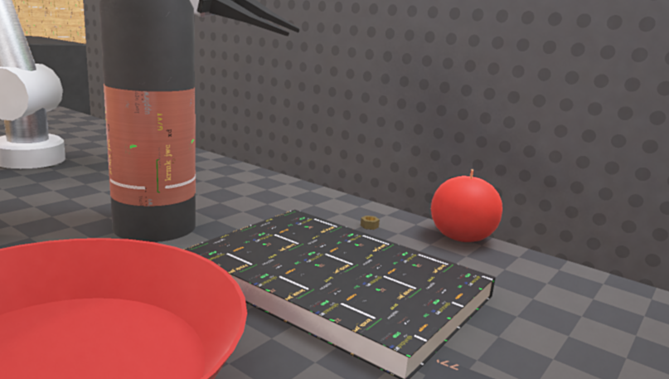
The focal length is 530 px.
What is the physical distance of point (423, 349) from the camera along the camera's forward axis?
0.38 m

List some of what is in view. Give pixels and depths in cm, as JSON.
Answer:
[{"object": "book", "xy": [351, 288], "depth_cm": 44.1}, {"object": "nut", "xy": [370, 222], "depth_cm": 62.3}]

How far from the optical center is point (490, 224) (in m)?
0.58

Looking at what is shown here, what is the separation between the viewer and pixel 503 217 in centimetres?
88.9

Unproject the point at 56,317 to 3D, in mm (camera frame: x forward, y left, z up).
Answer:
(397, 210, -96)

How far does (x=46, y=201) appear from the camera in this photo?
2.076ft

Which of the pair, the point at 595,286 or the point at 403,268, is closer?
the point at 403,268

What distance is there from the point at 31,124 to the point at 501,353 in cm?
68.5

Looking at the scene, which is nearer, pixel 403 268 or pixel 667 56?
pixel 403 268

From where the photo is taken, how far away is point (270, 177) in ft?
2.61

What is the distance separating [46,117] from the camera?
2.513 ft

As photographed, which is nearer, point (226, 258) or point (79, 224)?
point (226, 258)

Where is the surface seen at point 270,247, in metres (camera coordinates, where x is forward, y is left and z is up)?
(0.507, 0.061, -0.056)

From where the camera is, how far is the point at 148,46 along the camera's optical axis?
0.49 metres

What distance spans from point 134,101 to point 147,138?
0.04 meters

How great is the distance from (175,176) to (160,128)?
0.05 meters

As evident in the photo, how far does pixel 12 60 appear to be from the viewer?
28.15 inches

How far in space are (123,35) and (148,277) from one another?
0.732 ft
